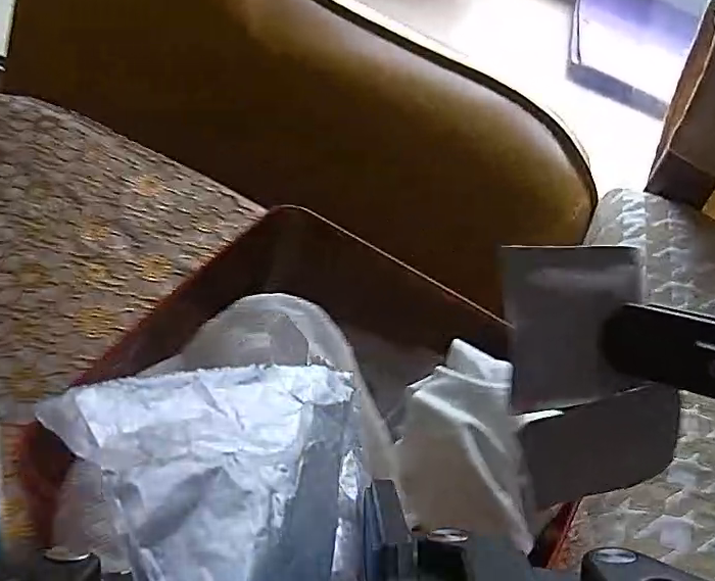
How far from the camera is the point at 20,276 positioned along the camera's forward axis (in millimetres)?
364

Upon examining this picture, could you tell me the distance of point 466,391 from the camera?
280 millimetres

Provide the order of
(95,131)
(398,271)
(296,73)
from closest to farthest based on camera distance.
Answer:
(398,271) < (95,131) < (296,73)

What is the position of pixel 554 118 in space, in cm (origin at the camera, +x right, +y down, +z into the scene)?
(18.5, -16.2, 69.5)

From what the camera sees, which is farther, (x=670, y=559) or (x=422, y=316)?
(x=670, y=559)

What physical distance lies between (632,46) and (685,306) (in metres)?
1.651

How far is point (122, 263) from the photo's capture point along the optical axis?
38.4cm

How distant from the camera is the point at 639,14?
2.087 metres

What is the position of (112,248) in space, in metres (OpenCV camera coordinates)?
(-0.129, -0.023, 0.390)

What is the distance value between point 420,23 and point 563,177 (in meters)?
1.294

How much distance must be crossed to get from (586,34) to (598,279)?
195.3 centimetres

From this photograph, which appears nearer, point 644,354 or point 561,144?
point 644,354

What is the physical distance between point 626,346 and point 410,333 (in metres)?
0.167

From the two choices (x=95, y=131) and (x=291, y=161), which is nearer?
(x=95, y=131)

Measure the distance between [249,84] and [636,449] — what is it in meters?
0.545

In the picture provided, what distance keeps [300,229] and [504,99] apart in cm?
39.9

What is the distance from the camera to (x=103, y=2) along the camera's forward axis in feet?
2.173

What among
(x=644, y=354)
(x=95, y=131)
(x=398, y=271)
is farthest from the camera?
(x=95, y=131)

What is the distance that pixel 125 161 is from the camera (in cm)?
44.0

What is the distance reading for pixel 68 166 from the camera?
0.426 m

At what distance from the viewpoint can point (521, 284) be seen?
0.195 m

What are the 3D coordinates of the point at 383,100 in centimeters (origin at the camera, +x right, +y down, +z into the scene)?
(2.3, -16.6, 65.4)

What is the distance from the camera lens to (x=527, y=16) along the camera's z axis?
2.039m
